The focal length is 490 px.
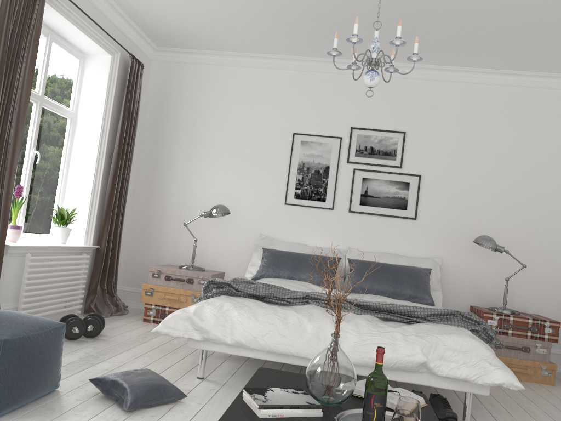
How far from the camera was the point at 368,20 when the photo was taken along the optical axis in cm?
439

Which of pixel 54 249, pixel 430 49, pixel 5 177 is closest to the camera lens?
pixel 5 177

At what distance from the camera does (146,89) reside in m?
5.73

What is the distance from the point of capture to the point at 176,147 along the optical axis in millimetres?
5642

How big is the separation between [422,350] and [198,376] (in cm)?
143

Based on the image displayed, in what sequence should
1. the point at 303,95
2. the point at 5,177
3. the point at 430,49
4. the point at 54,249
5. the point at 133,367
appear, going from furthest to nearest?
the point at 303,95 → the point at 430,49 → the point at 54,249 → the point at 5,177 → the point at 133,367

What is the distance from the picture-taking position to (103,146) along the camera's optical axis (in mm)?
4928

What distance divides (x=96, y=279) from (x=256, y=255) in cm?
162

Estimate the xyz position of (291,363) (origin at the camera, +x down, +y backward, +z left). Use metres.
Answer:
(0.95, -3.02, -0.07)

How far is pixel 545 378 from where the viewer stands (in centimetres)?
424

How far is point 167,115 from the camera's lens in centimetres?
569

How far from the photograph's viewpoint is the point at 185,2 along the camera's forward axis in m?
4.48

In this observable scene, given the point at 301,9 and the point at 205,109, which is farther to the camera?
the point at 205,109

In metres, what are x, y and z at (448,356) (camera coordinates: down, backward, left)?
(0.85, -2.85, -0.99)

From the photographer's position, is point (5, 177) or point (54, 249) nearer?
point (5, 177)

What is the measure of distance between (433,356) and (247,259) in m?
2.88

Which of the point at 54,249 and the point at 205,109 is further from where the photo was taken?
the point at 205,109

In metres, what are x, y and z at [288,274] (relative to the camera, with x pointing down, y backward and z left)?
(0.62, -4.65, -0.08)

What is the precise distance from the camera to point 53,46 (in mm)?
4522

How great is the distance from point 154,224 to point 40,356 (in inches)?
130

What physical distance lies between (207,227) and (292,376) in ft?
11.0

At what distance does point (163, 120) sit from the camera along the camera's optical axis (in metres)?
5.69

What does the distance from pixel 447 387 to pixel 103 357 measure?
90.1 inches
